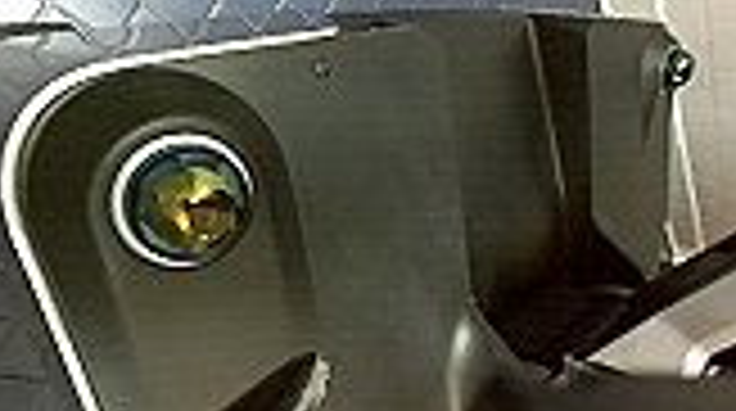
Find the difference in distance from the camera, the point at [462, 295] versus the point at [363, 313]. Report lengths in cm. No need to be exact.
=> 5
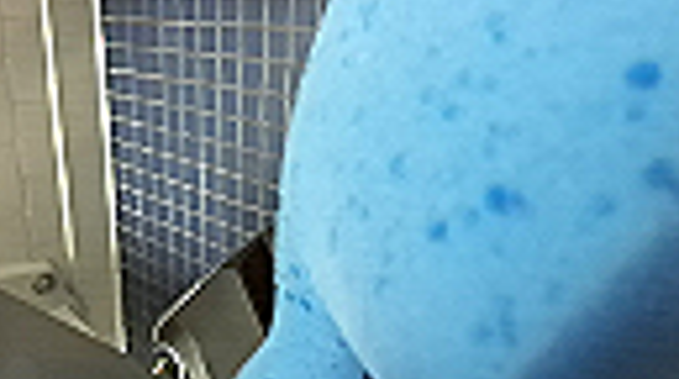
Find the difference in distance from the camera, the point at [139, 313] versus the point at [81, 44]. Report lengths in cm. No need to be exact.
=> 17
